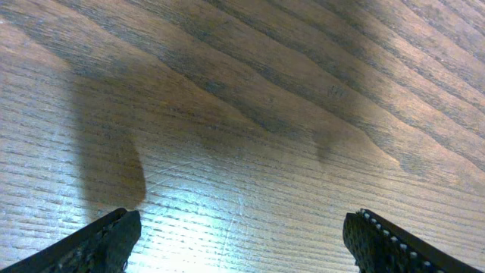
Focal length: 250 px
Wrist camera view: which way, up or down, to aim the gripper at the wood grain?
up

